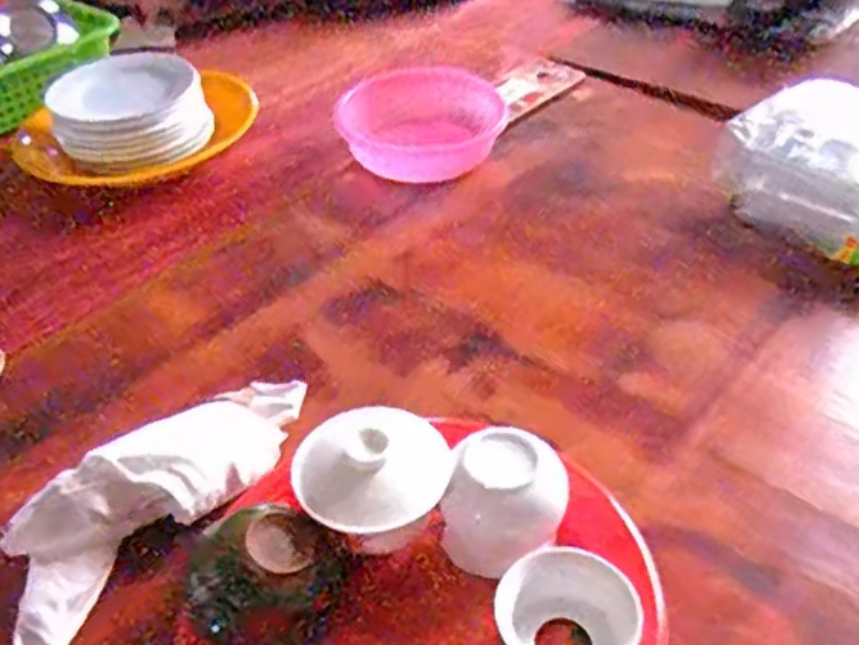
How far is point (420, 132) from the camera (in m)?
0.869
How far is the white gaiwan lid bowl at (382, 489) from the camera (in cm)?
48.5
